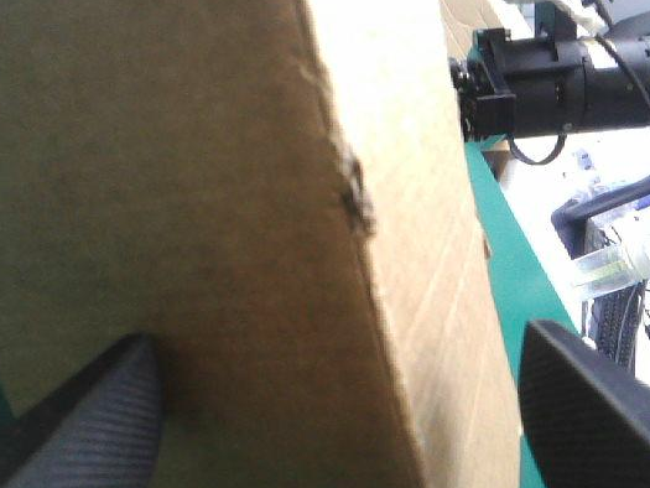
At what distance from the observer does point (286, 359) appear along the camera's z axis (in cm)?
11.0

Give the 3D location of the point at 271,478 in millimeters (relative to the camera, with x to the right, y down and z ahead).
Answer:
(-10, 45, 122)

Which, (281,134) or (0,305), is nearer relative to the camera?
(281,134)

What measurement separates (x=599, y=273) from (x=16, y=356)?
0.74 meters

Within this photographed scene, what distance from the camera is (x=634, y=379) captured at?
0.09m

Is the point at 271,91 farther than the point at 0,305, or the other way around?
the point at 0,305

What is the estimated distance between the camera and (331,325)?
0.340 feet

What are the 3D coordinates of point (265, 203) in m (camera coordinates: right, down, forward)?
(-0.010, -0.007, 0.099)

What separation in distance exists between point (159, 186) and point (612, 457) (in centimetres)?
8.1

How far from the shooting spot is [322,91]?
0.09 metres

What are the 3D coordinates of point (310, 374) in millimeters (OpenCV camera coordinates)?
(-3, 23, 109)

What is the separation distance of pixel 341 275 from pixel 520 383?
46 mm

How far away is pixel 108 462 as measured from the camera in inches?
3.86

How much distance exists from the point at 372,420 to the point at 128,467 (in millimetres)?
41

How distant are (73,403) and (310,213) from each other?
45 mm

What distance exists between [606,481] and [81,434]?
0.243 feet

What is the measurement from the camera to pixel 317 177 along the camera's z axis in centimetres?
9.4

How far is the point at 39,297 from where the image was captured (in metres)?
0.12

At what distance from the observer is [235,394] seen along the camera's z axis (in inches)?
4.61

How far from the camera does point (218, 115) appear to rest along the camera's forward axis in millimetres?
96
